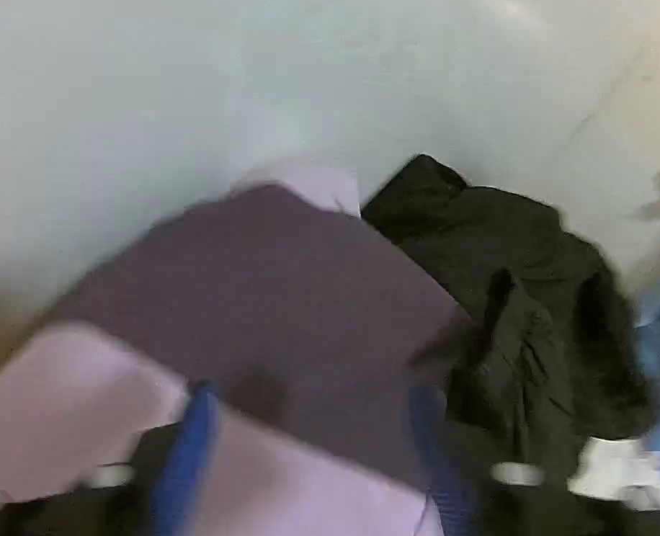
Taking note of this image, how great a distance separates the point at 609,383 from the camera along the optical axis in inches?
18.44

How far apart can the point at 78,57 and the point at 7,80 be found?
0.121ft

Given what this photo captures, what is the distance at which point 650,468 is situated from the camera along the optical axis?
729 mm

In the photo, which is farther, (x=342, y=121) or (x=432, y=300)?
(x=342, y=121)

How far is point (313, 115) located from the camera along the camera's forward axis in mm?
324

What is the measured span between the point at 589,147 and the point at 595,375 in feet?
2.33

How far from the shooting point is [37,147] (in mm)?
181

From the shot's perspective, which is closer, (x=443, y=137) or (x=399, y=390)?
(x=399, y=390)

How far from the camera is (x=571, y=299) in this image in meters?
0.47

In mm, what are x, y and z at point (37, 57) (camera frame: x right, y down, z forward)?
(-131, -97, 151)

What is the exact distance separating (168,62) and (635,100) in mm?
1062

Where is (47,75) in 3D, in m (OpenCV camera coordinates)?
(-0.131, -0.092, 0.163)

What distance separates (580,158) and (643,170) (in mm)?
168

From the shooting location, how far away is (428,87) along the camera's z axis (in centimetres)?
39.7

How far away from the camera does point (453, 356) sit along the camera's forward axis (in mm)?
231

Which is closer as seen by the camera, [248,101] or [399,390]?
[399,390]

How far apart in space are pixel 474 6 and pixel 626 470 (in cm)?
85.4

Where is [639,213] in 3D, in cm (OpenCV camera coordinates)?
(74.9, -13.6, 87.6)

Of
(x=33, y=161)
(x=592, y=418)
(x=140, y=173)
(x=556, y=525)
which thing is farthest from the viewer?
(x=592, y=418)

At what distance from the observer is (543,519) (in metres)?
0.07

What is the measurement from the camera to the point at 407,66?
35.2 centimetres

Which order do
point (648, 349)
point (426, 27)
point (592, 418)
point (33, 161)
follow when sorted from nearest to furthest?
1. point (33, 161)
2. point (426, 27)
3. point (592, 418)
4. point (648, 349)

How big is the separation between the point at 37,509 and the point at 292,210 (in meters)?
0.21
